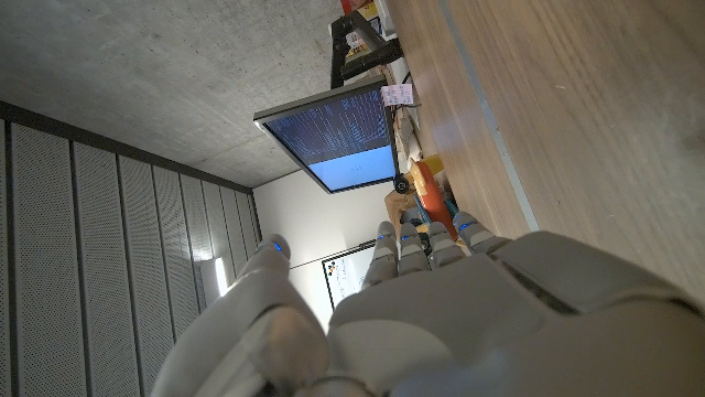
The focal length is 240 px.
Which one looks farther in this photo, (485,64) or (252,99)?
(252,99)

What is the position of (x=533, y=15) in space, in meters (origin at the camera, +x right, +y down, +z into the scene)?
(0.119, -0.118, 0.161)

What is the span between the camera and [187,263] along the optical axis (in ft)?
5.401

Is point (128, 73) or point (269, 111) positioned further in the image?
point (128, 73)

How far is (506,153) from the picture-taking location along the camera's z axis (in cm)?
24.8

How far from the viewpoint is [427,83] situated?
1.465 ft

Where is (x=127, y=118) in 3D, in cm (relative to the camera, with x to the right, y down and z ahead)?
(-125.3, -46.8, 135.0)

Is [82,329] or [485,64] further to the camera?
[82,329]

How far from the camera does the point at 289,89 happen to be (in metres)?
1.500

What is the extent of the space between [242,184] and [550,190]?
2.514 m

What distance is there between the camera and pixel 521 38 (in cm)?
17.8

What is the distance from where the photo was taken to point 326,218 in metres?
2.421

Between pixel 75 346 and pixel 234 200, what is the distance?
1409mm

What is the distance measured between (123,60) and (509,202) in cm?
155.5

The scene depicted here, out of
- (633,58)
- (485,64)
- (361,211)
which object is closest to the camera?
(633,58)

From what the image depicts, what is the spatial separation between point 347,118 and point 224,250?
1731 millimetres

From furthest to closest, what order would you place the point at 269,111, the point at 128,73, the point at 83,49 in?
the point at 128,73, the point at 83,49, the point at 269,111

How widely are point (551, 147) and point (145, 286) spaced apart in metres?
1.811

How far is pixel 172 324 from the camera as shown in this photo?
1.421m

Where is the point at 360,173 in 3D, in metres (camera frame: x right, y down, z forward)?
(0.031, -0.148, 1.059)

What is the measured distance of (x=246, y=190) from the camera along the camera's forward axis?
8.292 ft

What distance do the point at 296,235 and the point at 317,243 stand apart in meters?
0.232

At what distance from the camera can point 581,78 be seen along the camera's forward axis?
14.1cm
